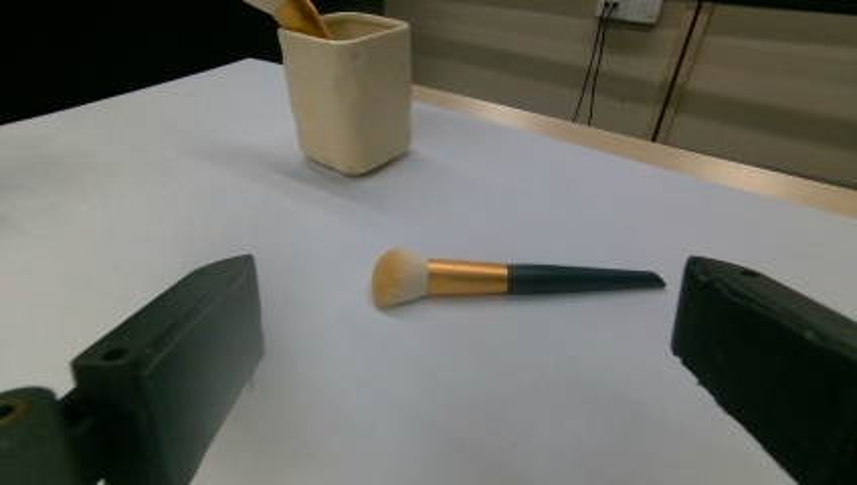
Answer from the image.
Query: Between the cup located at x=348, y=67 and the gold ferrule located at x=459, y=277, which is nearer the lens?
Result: The gold ferrule.
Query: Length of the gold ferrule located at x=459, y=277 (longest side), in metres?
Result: 0.044 metres.
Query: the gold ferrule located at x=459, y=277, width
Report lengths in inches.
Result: 0.7 inches.
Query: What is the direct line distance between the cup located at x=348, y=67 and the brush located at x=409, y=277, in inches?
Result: 6.4 inches.
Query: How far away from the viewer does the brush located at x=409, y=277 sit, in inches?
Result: 9.6 inches.
